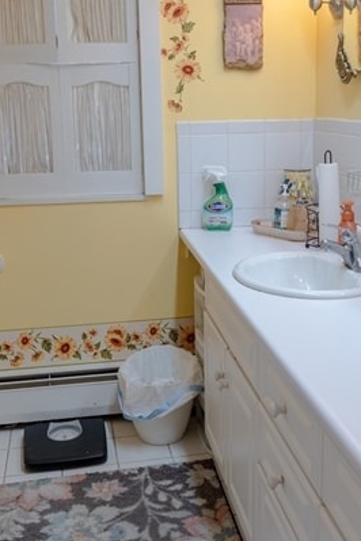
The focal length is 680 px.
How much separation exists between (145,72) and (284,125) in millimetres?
591

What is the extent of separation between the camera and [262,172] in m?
2.73

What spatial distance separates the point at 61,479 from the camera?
8.04ft

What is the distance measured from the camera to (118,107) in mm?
2597

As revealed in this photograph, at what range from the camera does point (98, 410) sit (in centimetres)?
286

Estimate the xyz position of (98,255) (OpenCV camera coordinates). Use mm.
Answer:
(-326, -61, 2731)

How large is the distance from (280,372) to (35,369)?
162cm

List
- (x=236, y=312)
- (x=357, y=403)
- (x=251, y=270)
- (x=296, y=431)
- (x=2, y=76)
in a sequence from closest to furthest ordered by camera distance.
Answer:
(x=357, y=403) → (x=296, y=431) → (x=236, y=312) → (x=251, y=270) → (x=2, y=76)

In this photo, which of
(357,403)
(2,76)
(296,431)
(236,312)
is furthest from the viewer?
(2,76)

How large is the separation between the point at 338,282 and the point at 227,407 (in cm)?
51

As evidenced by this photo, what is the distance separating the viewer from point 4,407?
2804 mm

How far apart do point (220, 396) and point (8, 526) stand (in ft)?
2.57

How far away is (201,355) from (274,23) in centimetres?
131

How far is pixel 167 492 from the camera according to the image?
2339 millimetres

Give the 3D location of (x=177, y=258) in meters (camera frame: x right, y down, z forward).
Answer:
(-0.01, -0.05, 2.78)

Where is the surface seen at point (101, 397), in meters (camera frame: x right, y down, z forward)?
(-0.33, 0.52, 2.84)

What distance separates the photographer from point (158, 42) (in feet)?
8.29

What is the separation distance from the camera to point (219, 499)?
90.3 inches

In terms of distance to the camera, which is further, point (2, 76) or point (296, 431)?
point (2, 76)

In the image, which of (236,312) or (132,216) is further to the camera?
(132,216)

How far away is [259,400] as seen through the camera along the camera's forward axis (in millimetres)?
1668

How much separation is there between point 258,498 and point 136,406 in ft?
2.98

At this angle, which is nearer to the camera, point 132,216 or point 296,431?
point 296,431
